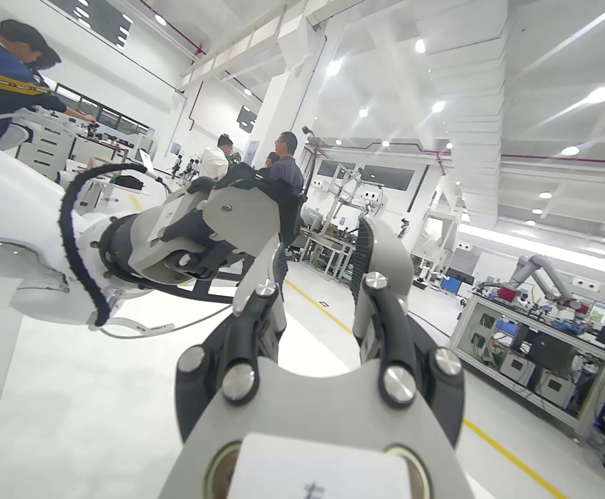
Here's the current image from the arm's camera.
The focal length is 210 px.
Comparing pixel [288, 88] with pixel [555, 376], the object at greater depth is pixel [288, 88].
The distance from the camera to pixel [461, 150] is four hundred seventy-three centimetres.
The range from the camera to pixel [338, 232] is four hundred sixty-three centimetres.
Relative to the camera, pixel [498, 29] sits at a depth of two hundred eighty-six centimetres.
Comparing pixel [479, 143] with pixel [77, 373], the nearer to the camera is pixel [77, 373].
